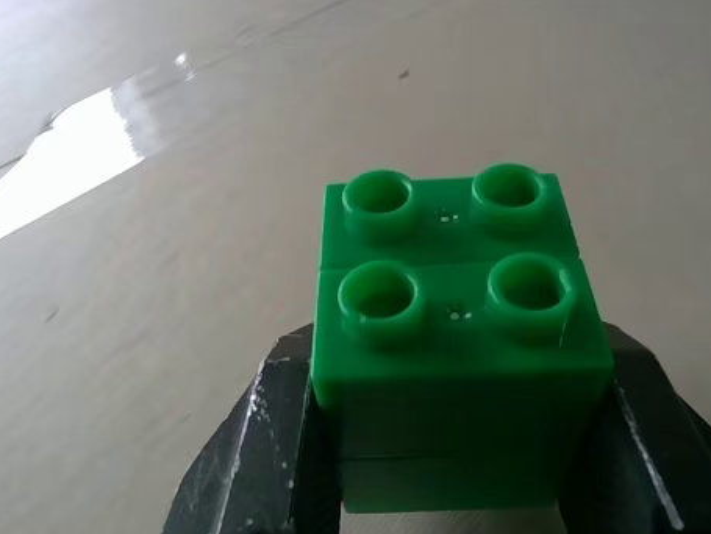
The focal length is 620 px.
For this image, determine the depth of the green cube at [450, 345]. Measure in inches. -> 2.6
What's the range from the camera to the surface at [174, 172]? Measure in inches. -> 7.7
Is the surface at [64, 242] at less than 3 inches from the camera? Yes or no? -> no
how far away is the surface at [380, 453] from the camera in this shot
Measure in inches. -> 3.0
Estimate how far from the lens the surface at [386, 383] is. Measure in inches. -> 2.6
